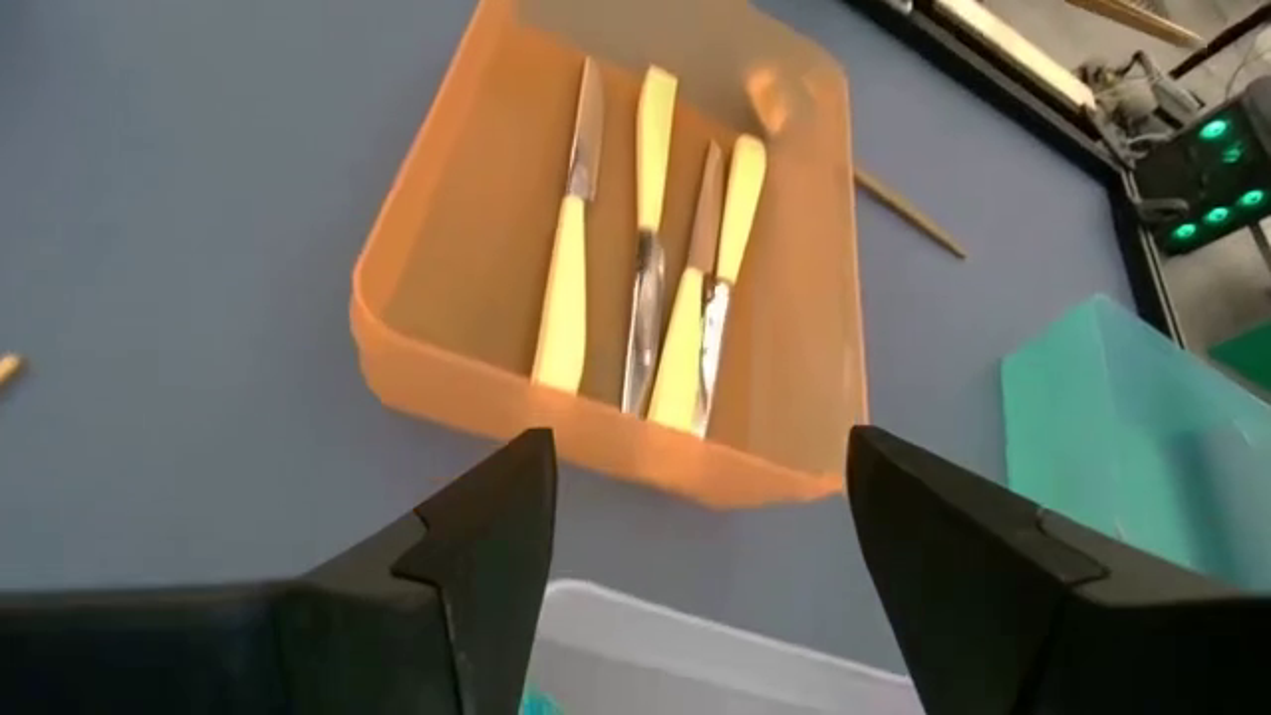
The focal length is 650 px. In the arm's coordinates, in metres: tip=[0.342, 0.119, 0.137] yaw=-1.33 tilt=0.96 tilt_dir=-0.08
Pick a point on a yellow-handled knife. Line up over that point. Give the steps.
Yellow-handled knife: at (563, 328)
Spot straight below the gripper: (490, 604)
Error right in the image ≈ 0.013 m
Error up in the image ≈ 0.107 m
Image right, in the arm's axes = (cos(yaw), sin(yaw)) = (cos(-1.33), sin(-1.33)) = (0.238, -0.971)
Image up, in the arm's axes = (-sin(yaw), cos(yaw)) = (0.971, 0.238)
Move = error right × image right + error up × image up = 0.013 × (0.238, -0.971) + 0.107 × (0.971, 0.238) = (0.107, 0.013) m
New position = tip + move = (0.342, 0.119) + (0.107, 0.013) = (0.449, 0.132) m
Distance to move = √(0.107² + 0.013²) = 0.108 m
Lined up before the move (within 0.02 m)? 0.108 ≥ 0.02, so no
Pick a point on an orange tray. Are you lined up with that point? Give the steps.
Orange tray: at (451, 265)
Spot straight below the gripper: (490, 604)
Error right in the image ≈ -0.034 m
Error up in the image ≈ 0.130 m
Image right, in the arm's axes = (cos(yaw), sin(yaw)) = (cos(-1.33), sin(-1.33)) = (0.238, -0.971)
Image up, in the arm's axes = (-sin(yaw), cos(yaw)) = (0.971, 0.238)
Move = error right × image right + error up × image up = -0.034 × (0.238, -0.971) + 0.130 × (0.971, 0.238) = (0.118, 0.064) m
New position = tip + move = (0.342, 0.119) + (0.118, 0.064) = (0.460, 0.183) m
Distance to move = √(0.118² + 0.064²) = 0.134 m
Lined up (within 0.02 m)? 0.134 ≥ 0.02, so no
